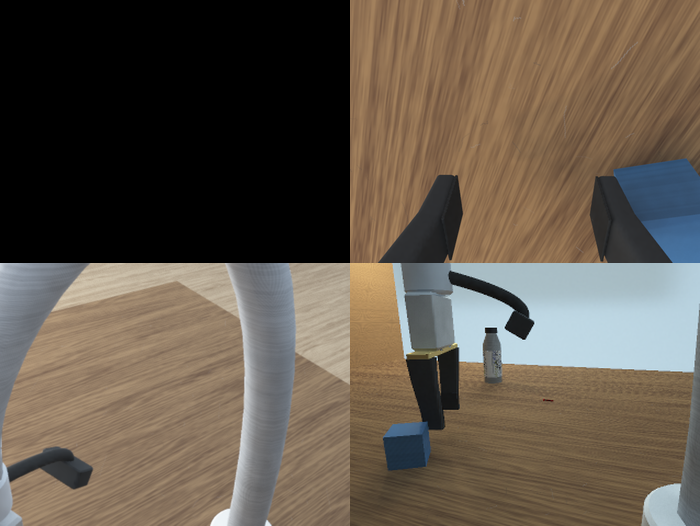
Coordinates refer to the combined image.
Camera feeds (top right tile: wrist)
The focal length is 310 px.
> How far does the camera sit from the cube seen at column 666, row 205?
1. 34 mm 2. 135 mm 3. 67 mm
2.
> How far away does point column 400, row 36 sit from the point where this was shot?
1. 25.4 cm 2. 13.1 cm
2.
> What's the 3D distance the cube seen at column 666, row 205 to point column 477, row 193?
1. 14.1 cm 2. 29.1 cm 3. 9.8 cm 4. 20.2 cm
3.
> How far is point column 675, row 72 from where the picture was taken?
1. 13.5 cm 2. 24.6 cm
1.
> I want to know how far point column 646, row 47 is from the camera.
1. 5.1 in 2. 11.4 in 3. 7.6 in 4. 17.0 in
1.
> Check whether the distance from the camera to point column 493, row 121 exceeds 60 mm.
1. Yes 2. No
1.
